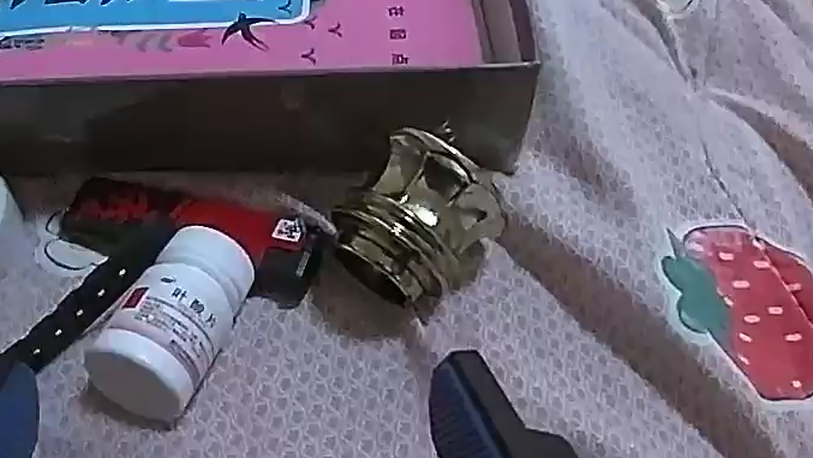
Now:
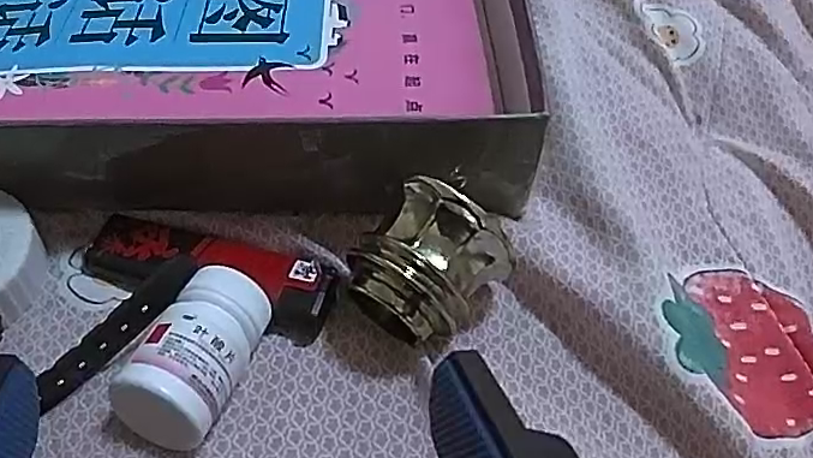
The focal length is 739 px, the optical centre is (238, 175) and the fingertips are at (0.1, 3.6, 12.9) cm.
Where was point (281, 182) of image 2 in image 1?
[262, 138]
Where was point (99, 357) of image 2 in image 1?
[76, 324]
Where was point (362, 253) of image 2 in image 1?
[348, 209]
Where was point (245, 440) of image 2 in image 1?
[229, 407]
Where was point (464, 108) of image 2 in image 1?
[451, 59]
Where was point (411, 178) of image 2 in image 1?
[398, 131]
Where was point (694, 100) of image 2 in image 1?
[689, 53]
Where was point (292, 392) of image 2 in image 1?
[277, 357]
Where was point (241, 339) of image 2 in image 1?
[223, 302]
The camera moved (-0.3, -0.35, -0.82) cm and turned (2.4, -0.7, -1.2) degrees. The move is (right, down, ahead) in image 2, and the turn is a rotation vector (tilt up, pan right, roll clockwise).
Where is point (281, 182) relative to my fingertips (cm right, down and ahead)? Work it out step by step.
Same point in image 1: (262, 138)
Lens distortion: small
With the camera's turn undone = (262, 138) rotated by (-2.4, 0.7, 1.2) degrees = (271, 170)
Disparity in y = 170 − 182 = -12 px
Pixels from centre = 170 − 175 = -5 px
Depth = (focal length × move down − pixels from centre × move ahead) / disparity = (739 × (-0.35) − (-5) × (-0.82)) / (-12) = (-258.65 − 4.1) / (-12) = -262.75 / (-12) = 21.9 cm
Right of the camera = (x − centre x) × depth / focal length = (281 − 238) × 21.9 / 739 = 1.3 cm
Down from the camera = (y − centre y) × depth / focal length = (182 − 175) × 21.9 / 739 = 0.2 cm
From the fingertips = (right, down, depth) − fingertips = (1.3, 0.2, 21.9) − (0.1, 3.6, 12.9) = (1.2, -3.4, 9.0) cm
Is that point where the fingertips would close? no
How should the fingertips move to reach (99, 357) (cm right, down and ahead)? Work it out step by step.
Same point in image 1: (76, 324)
Lens distortion: small
With the camera's turn undone = (76, 324) rotated by (-2.4, 0.7, 1.2) degrees = (81, 353)
Disparity in x = 81 − 99 = -18 px
Pixels from centre = 81 − 238 = -157 px
Depth = (focal length × move right − pixels from centre × move ahead) / disparity = (739 × (-0.3) − (-157) × (-0.82)) / (-18) = (-221.7 − 128.74) / (-18) = -350.44 / (-18) = 19.5 cm
Right of the camera ≈ -3.8 cm
Down from the camera ≈ 5.0 cm
From the fingertips = (right, down, depth) − fingertips = (-3.8, 5.0, 19.5) − (0.1, 3.6, 12.9) = (-3.9, 1.4, 6.6) cm
Is that point where the fingertips would close? no
